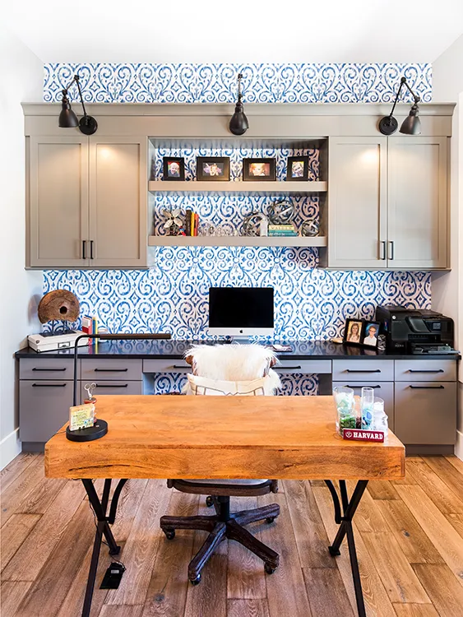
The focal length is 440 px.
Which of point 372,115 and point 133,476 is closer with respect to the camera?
point 133,476

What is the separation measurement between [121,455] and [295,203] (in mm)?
2814

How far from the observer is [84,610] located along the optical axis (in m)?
1.66

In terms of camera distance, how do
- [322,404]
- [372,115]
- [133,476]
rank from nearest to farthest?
[133,476]
[322,404]
[372,115]

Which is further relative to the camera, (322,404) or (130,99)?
(130,99)

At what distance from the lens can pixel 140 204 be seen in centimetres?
346

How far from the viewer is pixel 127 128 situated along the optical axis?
3.44 meters

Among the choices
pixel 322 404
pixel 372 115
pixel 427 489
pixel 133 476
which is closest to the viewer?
pixel 133 476

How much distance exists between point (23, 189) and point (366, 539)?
3.40 m

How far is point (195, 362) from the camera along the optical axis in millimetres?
2373

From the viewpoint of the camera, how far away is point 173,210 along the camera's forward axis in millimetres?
3674

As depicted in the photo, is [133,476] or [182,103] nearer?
[133,476]

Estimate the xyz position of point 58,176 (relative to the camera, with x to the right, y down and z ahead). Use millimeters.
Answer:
(-1375, -1051, 3465)

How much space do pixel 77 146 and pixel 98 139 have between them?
18 centimetres

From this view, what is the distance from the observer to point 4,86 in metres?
3.17

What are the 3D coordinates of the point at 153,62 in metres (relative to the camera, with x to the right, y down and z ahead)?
(-0.67, -2.11, 3.75)

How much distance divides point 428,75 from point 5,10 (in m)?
3.36

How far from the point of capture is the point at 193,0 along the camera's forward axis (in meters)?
2.87

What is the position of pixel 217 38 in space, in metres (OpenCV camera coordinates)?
(-0.11, -2.07, 3.34)

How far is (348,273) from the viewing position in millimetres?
3830

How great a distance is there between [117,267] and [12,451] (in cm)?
158

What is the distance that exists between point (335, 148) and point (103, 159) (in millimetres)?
1843

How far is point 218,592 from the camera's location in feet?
6.10
